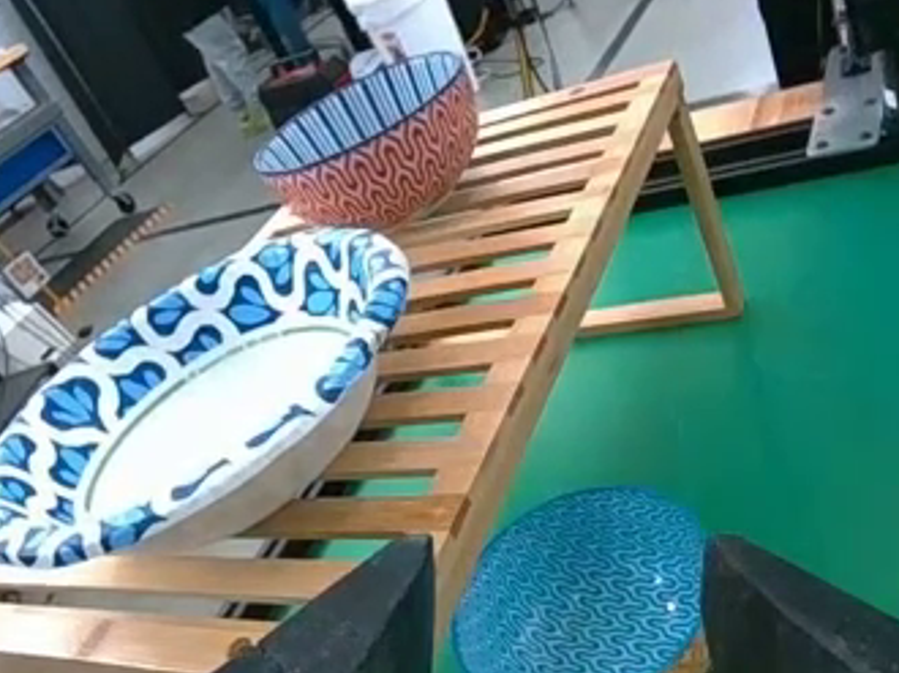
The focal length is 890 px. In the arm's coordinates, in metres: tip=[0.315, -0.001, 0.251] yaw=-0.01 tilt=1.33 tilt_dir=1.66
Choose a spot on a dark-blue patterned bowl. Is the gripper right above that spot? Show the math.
Dark-blue patterned bowl: pixel (584, 600)
Where the gripper would land: below the image
Offset right in the image ≈ -0.055 m
Offset up in the image ≈ 0.214 m
Image right, in the arm's axes = (cos(yaw), sin(yaw)) = (cos(-0.01), sin(-0.01)) = (1.000, -0.010)
Image up, in the arm's axes = (-sin(yaw), cos(yaw)) = (0.010, 1.000)
Move = offset right × image right + offset up × image up = -0.055 × (1.000, -0.010) + 0.214 × (0.010, 1.000) = (-0.053, 0.215) m
New position = tip + move = (0.315, -0.001) + (-0.053, 0.215) = (0.262, 0.214) m
Length of the move = √((-0.053)² + 0.215²) = 0.221 m
Lined up (within 0.02 m)? 0.221 ≥ 0.02, so no
